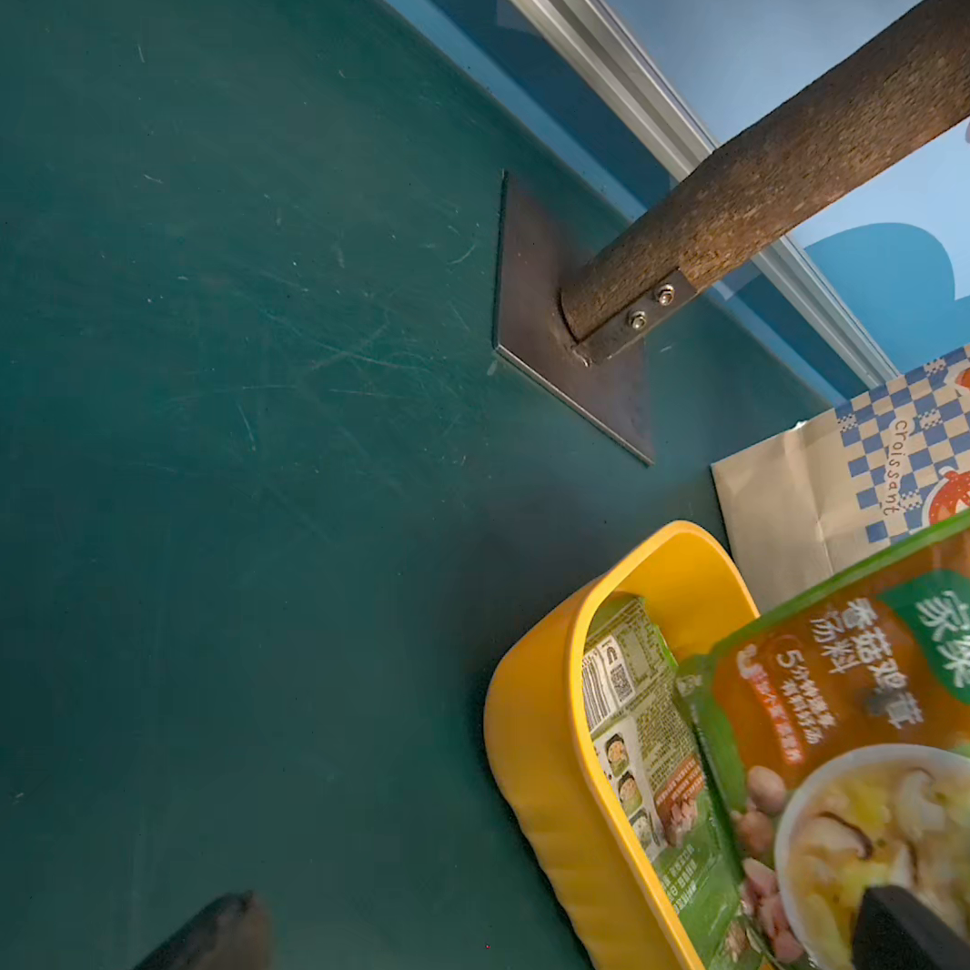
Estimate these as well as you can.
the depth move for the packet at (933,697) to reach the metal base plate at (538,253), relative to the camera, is farther
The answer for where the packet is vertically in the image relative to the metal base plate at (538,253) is down.
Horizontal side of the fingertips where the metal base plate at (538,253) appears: left
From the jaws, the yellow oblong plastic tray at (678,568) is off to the right as seen in the photo.
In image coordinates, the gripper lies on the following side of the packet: left.
